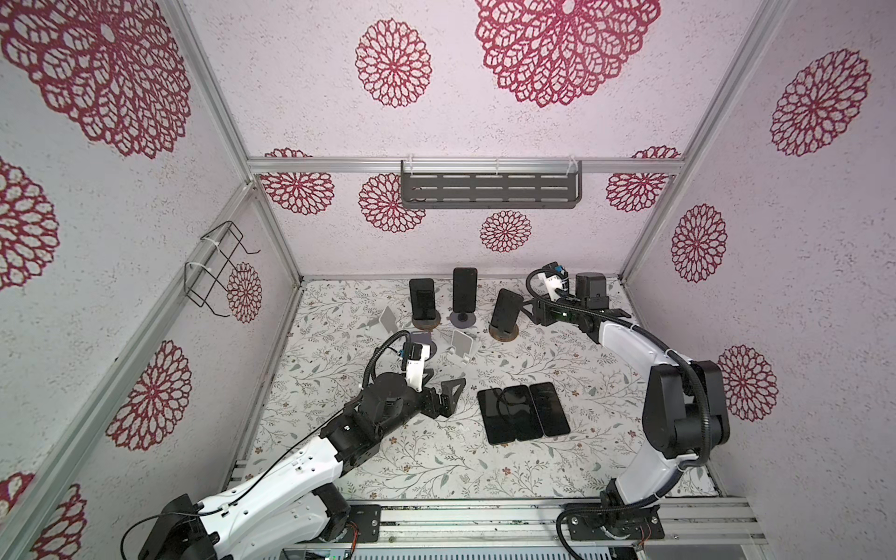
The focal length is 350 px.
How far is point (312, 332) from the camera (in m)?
1.093
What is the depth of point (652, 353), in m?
0.554
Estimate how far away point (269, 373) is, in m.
1.036
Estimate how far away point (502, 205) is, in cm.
95.4
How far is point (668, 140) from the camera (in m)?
0.921
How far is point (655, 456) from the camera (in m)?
0.545
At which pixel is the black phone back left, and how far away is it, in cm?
(423, 299), 115.5 cm
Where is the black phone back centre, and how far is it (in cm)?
(465, 283), 102.1 cm
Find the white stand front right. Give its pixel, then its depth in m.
(460, 351), 0.991 m
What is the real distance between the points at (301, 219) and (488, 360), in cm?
72.9
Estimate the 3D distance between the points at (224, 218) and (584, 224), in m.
1.033
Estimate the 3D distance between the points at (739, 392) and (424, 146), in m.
0.977
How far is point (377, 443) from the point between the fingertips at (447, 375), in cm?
22.9
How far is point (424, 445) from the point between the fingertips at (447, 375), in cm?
23.1
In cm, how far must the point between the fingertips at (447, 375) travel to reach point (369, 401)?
23.9
